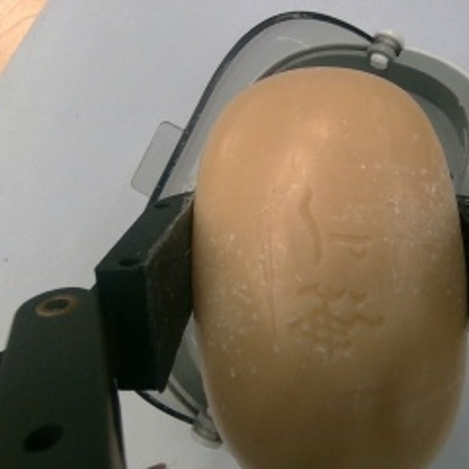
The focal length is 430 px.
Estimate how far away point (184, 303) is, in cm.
9.0
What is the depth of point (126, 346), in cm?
7.5
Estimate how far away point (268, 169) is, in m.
0.083
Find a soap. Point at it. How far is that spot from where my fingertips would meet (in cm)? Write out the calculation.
Where the fingertips would meet: pixel (315, 216), depth ~ 10.8 cm
Soap: pixel (329, 282), depth ~ 7.8 cm
Ahead = object depth - fingertip depth = 7.8 - 10.8 = -3.0 cm
Right of the fingertips ~ 0.1 cm
Down from the fingertips ~ 1.3 cm
Total distance = sqrt(ahead**2 + right**2 + down**2) = sqrt((-3.0)**2 + 0.1**2 + 1.3**2) = 3.3 cm
